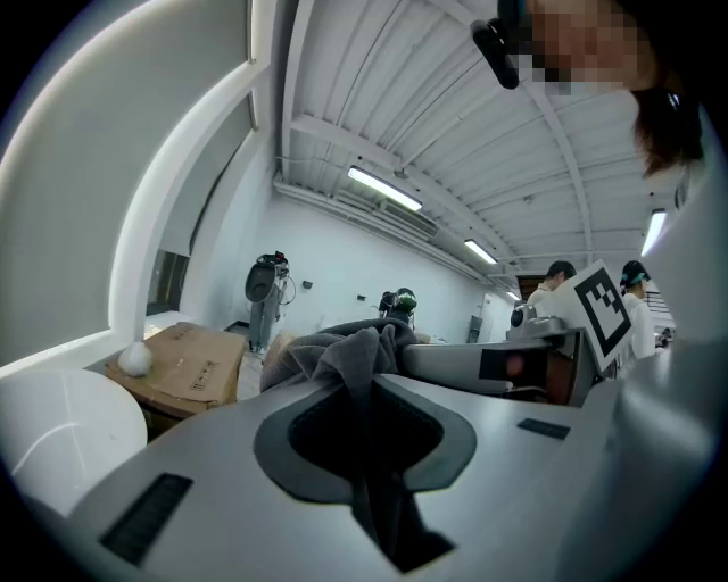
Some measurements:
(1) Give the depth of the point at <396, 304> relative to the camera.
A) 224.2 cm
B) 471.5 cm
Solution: A
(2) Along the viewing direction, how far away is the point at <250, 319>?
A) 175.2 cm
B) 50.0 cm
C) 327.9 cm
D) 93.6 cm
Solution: A
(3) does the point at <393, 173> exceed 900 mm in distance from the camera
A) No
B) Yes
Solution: B
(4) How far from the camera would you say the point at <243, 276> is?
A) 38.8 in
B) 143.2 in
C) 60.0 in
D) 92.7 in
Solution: D
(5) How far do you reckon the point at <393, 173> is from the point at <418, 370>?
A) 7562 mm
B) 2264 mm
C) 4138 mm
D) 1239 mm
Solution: B
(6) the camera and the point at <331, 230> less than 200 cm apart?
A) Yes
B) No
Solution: B
